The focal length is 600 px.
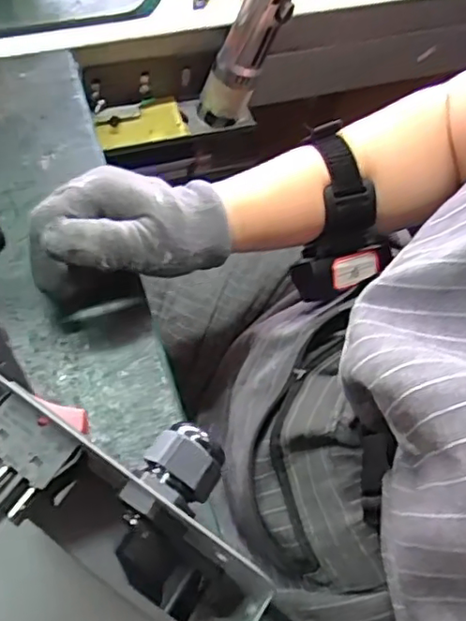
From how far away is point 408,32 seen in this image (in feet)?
2.017

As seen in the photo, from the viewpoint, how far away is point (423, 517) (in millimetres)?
233

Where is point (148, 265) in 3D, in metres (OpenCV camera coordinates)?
(-0.048, -0.025, 0.336)

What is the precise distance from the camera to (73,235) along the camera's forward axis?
307 millimetres

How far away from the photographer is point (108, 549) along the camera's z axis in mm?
197

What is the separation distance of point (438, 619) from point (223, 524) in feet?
0.701

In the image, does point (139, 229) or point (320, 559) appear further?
point (320, 559)

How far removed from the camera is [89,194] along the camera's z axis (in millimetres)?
331

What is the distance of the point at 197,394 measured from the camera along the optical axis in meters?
0.512

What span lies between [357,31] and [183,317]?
327 mm

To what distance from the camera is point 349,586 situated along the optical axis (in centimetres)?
36.6

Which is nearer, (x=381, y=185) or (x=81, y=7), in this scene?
(x=381, y=185)

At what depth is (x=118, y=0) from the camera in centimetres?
51.3

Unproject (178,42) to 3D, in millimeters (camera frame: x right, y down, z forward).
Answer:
(-48, -236, 520)

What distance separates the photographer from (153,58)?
1.722ft

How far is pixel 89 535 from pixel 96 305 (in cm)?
19.9

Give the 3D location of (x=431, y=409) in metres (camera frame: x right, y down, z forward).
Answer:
(0.069, 0.035, 0.217)

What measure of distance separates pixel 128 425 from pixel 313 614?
159 mm

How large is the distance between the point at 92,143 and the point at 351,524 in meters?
0.315

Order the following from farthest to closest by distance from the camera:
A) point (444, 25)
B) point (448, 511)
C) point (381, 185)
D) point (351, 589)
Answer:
point (444, 25) → point (381, 185) → point (351, 589) → point (448, 511)

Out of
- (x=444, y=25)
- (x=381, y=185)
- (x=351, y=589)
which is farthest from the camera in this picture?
(x=444, y=25)

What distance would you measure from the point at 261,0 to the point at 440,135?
0.611 ft

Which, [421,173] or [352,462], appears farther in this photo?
[421,173]
